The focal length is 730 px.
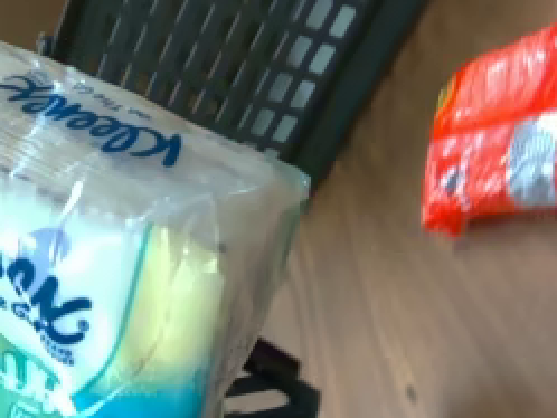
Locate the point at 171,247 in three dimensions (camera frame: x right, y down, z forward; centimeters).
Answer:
(-1.1, 0.4, 7.3)

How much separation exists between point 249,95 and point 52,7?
0.38m

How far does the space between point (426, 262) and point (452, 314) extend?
2.05 inches

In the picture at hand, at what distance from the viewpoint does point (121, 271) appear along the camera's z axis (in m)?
0.07

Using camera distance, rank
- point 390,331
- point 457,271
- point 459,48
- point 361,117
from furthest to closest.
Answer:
point 361,117
point 459,48
point 390,331
point 457,271

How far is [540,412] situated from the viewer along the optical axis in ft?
1.16

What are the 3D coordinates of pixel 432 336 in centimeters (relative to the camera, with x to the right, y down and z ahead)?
(8.7, 7.4, 44.5)

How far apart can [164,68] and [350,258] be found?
21.9 centimetres

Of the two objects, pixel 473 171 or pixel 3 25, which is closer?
pixel 473 171

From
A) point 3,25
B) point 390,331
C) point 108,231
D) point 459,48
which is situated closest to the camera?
point 108,231

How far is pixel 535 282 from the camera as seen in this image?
1.258ft

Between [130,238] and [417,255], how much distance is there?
0.43 metres

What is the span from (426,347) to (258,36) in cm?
29.7

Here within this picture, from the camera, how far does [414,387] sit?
44.5cm

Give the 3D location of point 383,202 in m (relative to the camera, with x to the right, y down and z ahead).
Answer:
(0.075, -0.005, 0.558)

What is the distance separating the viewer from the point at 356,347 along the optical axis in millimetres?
524

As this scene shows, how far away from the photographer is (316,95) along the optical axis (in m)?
0.66

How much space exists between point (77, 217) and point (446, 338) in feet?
1.26

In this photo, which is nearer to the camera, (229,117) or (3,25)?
(229,117)

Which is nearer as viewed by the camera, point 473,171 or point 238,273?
point 238,273

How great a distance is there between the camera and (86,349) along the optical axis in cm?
7.8

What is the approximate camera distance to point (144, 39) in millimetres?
585

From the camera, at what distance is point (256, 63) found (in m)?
0.63
